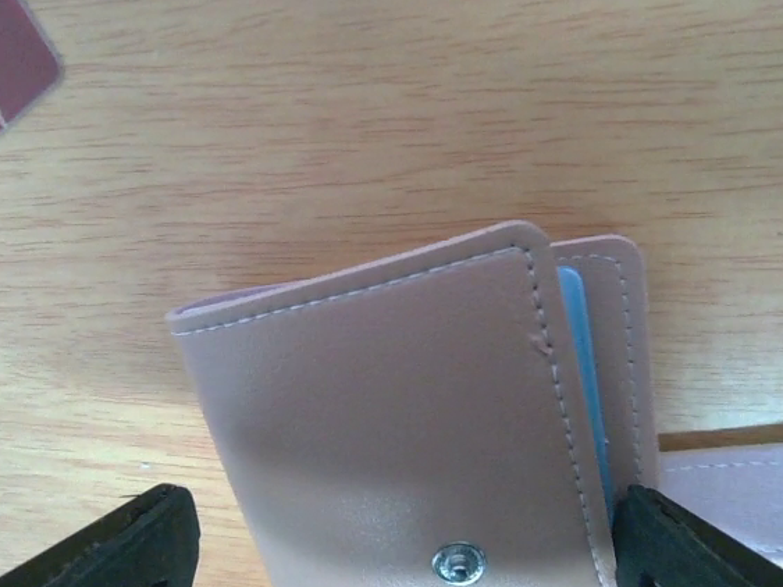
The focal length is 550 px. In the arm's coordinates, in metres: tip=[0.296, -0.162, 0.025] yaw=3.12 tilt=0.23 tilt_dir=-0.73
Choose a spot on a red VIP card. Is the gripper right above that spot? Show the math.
Red VIP card: pixel (7, 59)
Spot straight below the gripper: (404, 518)
Error right in the picture ~ -0.081 m
Error up in the picture ~ 0.078 m
Picture right, in the arm's axes = (cos(yaw), sin(yaw)) = (cos(3.12), sin(3.12)) = (-1.000, 0.022)
Picture up, in the arm's axes = (-sin(yaw), cos(yaw)) = (-0.022, -1.000)
Move = error right * picture right + error up * picture up = -0.081 * (-1.000, 0.022) + 0.078 * (-0.022, -1.000) = (0.079, -0.080) m
Goal = tip + move = (0.296, -0.162) + (0.079, -0.080) = (0.375, -0.242) m
Length of the move = sqrt(0.079**2 + (-0.080)**2) = 0.112 m
Lined up (within 0.02 m)? 0.112 >= 0.02, so no
